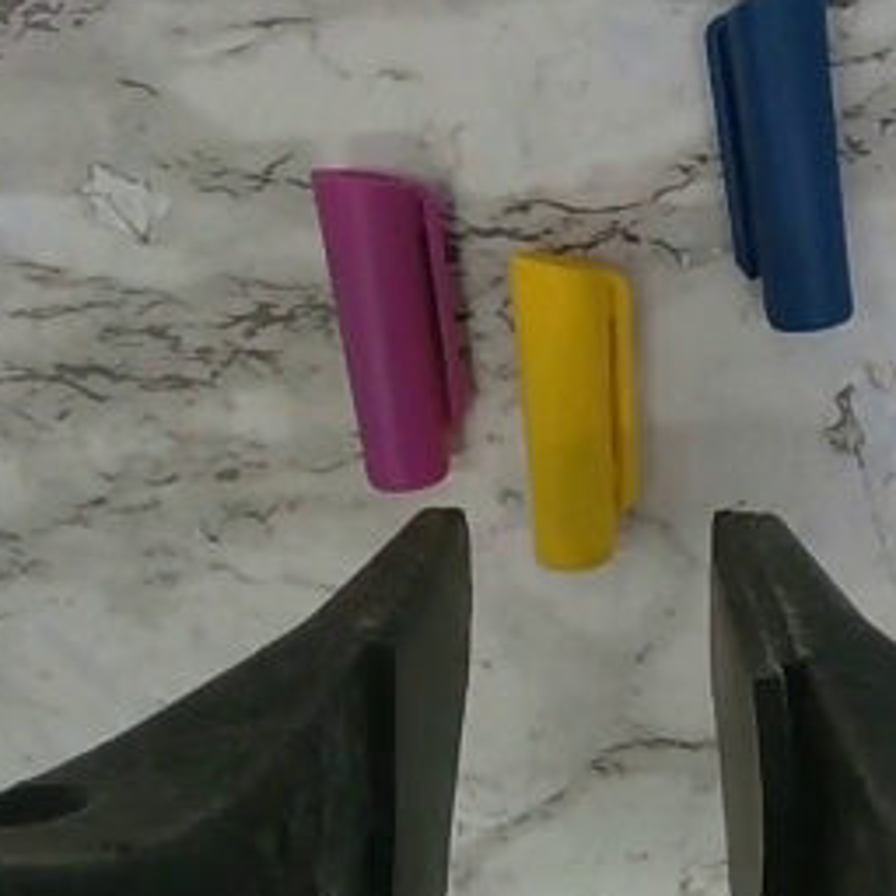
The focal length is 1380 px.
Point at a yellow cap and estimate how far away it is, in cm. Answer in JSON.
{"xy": [572, 407], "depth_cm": 17.5}
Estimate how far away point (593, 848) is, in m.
0.203
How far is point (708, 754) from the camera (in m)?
0.197
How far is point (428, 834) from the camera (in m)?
0.118
